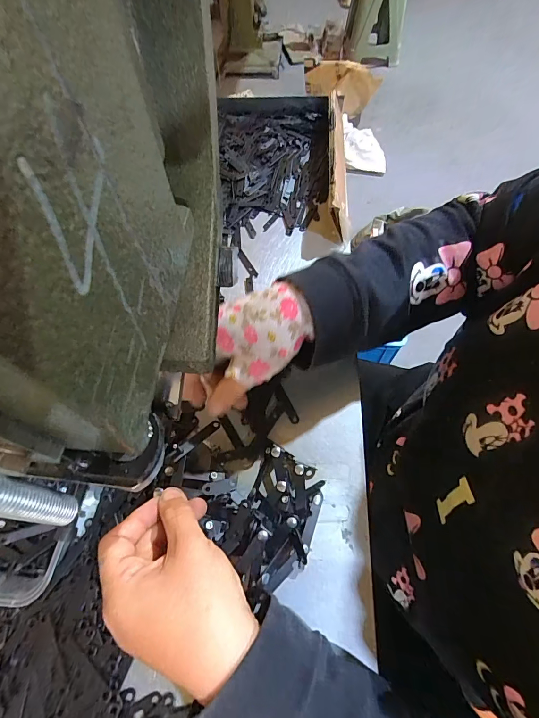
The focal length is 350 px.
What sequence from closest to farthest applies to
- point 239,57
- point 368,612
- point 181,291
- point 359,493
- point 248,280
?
point 181,291 → point 368,612 → point 359,493 → point 248,280 → point 239,57

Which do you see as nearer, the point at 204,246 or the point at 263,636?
the point at 204,246

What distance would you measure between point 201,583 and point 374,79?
2.601m

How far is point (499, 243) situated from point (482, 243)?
0.013m

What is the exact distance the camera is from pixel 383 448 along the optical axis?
18.56 inches

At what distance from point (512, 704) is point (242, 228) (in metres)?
0.479

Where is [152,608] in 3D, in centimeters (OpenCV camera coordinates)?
(-6.5, 13.5, 20.2)

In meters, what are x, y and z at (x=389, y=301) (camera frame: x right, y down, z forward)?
(0.097, -0.048, 0.289)

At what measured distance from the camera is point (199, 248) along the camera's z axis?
167 millimetres

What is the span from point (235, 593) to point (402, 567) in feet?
0.844

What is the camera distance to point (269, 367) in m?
0.266

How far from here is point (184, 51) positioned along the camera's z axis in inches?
5.10

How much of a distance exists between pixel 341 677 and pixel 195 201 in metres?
0.271

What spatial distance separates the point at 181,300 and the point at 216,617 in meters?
0.170

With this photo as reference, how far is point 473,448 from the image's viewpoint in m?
0.267

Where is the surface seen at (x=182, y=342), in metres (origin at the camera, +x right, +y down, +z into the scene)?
(-0.048, -0.010, 0.191)

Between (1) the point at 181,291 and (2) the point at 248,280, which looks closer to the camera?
(1) the point at 181,291

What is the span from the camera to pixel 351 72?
1.762 m

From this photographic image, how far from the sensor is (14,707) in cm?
24.8

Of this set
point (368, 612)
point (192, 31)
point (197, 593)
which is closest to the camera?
point (192, 31)

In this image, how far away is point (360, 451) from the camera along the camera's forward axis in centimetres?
33.0

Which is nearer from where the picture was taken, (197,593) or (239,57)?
(197,593)

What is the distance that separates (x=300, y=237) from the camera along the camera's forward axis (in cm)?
45.8
